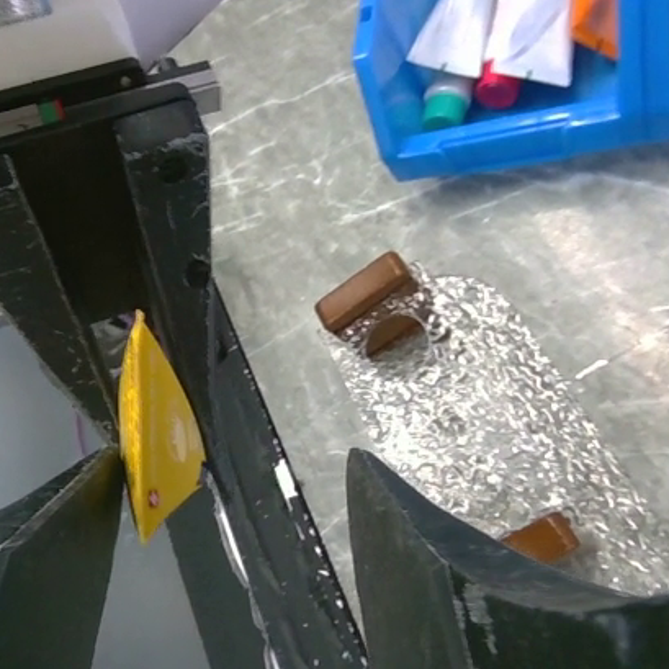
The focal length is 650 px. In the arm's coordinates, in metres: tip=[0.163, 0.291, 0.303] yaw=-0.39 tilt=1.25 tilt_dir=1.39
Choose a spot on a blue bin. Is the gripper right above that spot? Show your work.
Blue bin: at (664, 92)
Where the gripper would land: (513, 540)
Error right in the picture ≈ 0.117 m
Error up in the picture ≈ 0.219 m
Picture right, in the arm's axes = (cos(yaw), sin(yaw)) = (cos(-0.39), sin(-0.39)) = (0.925, -0.380)
Picture up, in the arm's axes = (-sin(yaw), cos(yaw)) = (0.380, 0.925)
Move = error right * picture right + error up * picture up = 0.117 * (0.925, -0.380) + 0.219 * (0.380, 0.925) = (0.191, 0.158) m
Goal = tip + move = (0.163, 0.291) + (0.191, 0.158) = (0.354, 0.449) m
Length of the move = sqrt(0.191^2 + 0.158^2) = 0.248 m
Lined up (within 0.02 m)? 0.248 >= 0.02, so no
